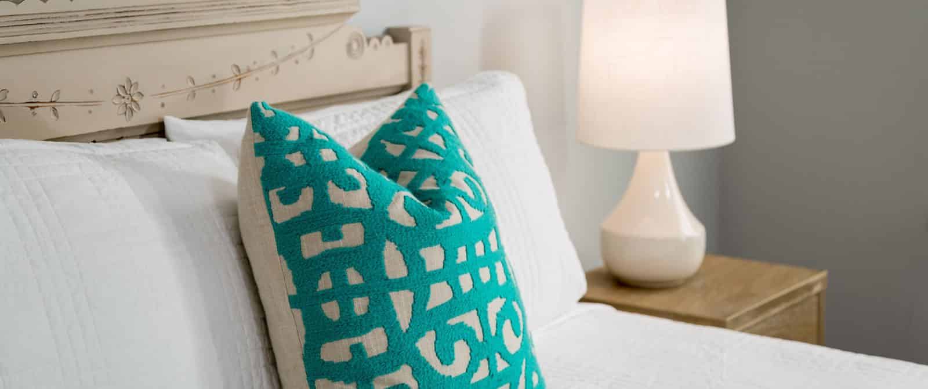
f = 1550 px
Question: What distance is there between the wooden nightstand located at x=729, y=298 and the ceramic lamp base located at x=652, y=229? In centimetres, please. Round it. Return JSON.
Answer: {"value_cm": 19}

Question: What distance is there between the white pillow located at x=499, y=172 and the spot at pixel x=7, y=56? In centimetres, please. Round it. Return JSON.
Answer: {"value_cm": 73}

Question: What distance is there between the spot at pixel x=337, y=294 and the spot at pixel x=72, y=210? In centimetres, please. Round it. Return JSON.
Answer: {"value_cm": 33}

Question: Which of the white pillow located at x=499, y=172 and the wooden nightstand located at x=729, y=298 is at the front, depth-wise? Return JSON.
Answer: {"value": "white pillow"}

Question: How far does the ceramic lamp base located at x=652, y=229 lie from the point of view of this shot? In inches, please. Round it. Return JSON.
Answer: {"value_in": 111}

